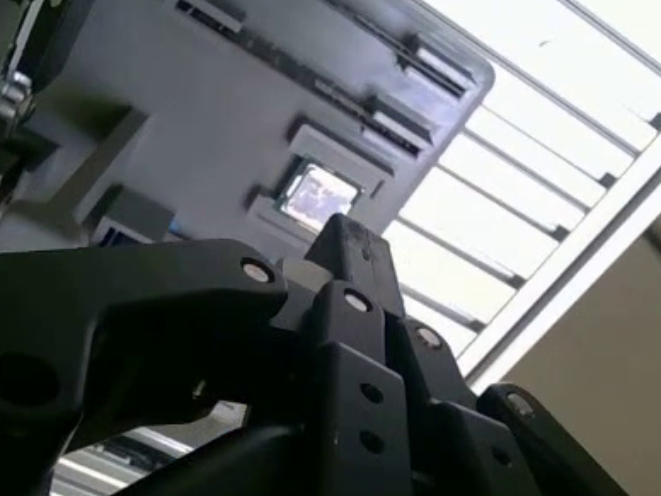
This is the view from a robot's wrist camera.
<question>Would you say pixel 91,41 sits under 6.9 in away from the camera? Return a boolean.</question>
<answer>false</answer>
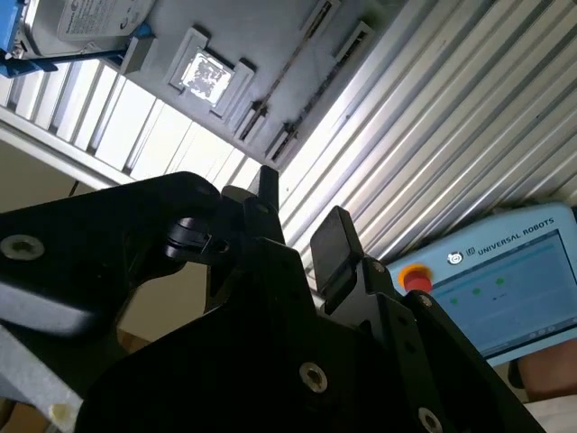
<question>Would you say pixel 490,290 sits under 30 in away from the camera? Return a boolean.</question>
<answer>true</answer>
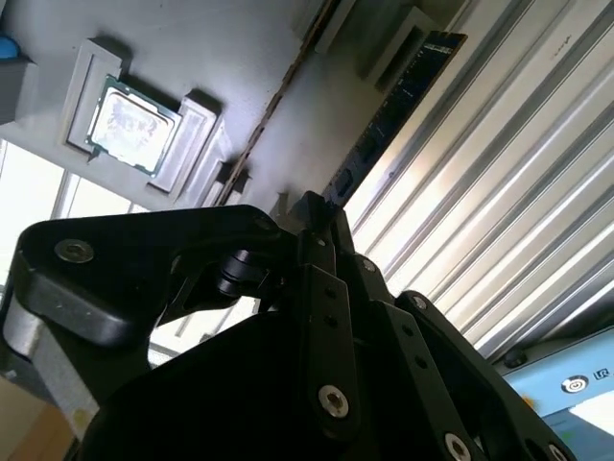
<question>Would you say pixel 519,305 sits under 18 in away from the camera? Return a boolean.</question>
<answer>true</answer>
